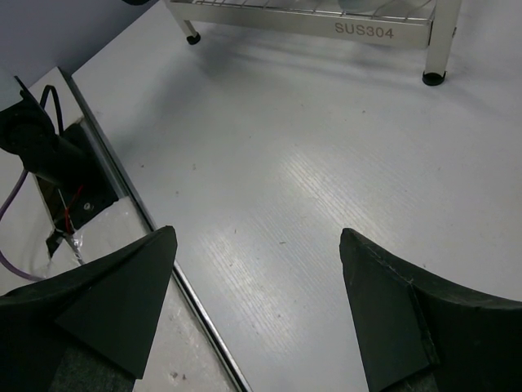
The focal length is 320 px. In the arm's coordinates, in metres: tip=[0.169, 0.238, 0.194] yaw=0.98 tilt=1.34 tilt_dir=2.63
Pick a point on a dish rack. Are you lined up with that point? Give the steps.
Dish rack: at (403, 24)
Spot straight below the gripper: (329, 294)
Offset right in the picture ≈ 0.107 m
Offset up in the picture ≈ 0.240 m
Picture right, in the arm's axes = (cos(yaw), sin(yaw)) = (cos(0.98), sin(0.98)) = (0.557, 0.830)
Picture up, in the arm's axes = (-sin(yaw), cos(yaw)) = (-0.830, 0.557)
Move = offset right × picture right + offset up × picture up = 0.107 × (0.557, 0.830) + 0.240 × (-0.830, 0.557) = (-0.140, 0.222) m
Target = tip + move = (0.169, 0.238) + (-0.140, 0.222) = (0.029, 0.460) m
Length of the move = √((-0.140)² + 0.222²) = 0.262 m
Lined up (within 0.02 m)? 0.262 ≥ 0.02, so no
